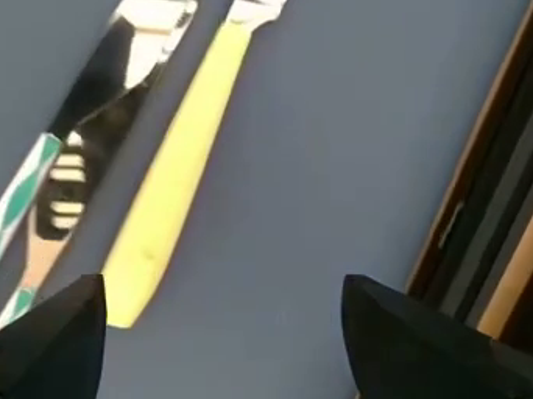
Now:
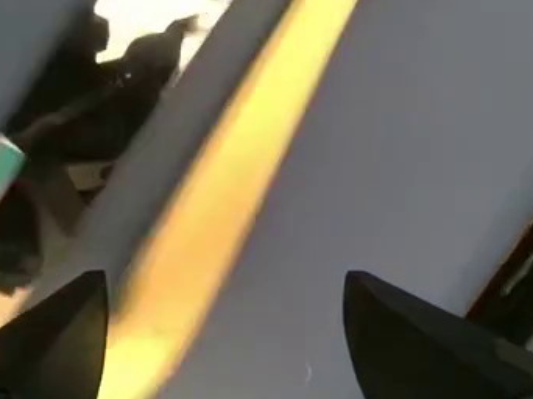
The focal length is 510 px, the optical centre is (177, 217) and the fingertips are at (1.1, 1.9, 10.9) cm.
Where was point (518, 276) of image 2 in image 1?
[445, 232]
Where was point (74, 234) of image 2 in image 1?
[94, 196]
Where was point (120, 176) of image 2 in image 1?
[120, 160]
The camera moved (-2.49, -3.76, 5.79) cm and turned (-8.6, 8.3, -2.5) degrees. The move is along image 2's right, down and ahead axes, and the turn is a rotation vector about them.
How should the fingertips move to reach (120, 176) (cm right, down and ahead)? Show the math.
Match in image 1: (120, 160)
Lens distortion: small
Corrected for the turn = (120, 160) rotated by (8.6, -8.3, 2.5) degrees = (45, 73)
Disparity in y = 73 − 176 = -103 px
Pixels from centre = 73 − 217 = -144 px
Depth = (focal length × move down − pixels from centre × move ahead) ÷ disparity = (510 × (-3.76) − (-144) × 5.79) ÷ (-103) = (-1917.6 − (-833.76)) ÷ (-103) = -1083.84 ÷ (-103) = 10.5 cm
Right of the camera = (x − centre x) × depth ÷ focal length = (120 − 177) × 10.5 ÷ 510 = -1.2 cm
Down from the camera = (y − centre y) × depth ÷ focal length = (176 − 217) × 10.5 ÷ 510 = -0.8 cm
From the fingertips = (right, down, depth) − fingertips = (-1.2, -0.8, 10.5) − (1.1, 1.9, 10.9) = (-2.3, -2.7, -0.4) cm
If I closed now, would that point be between the fingertips? no
